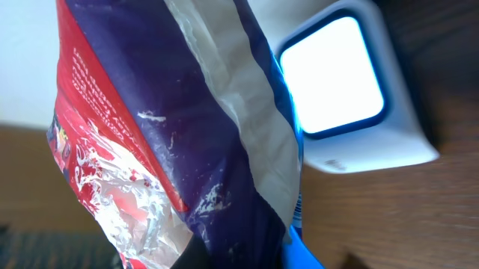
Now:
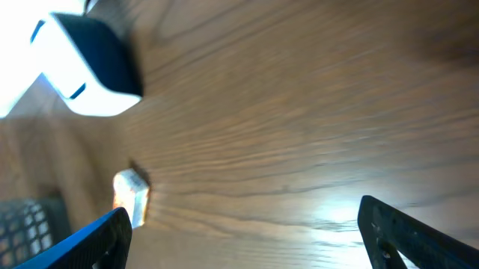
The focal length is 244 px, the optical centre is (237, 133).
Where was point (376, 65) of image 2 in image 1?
out of view
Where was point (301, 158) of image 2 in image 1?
out of view
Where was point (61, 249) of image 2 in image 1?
on the gripper
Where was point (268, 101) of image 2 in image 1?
out of view
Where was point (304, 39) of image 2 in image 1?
out of view
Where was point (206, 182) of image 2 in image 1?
out of view
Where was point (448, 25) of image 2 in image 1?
out of view
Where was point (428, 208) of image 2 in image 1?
out of view
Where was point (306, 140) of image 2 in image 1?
out of view
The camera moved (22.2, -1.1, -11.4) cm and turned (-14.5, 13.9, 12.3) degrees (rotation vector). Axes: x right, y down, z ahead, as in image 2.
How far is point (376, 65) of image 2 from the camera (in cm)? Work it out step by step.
In image 1: out of view, so can't triangulate
Estimated depth: about 16.3 cm
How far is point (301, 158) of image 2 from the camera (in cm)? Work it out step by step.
In image 1: out of view, so can't triangulate
Estimated depth: about 20.6 cm
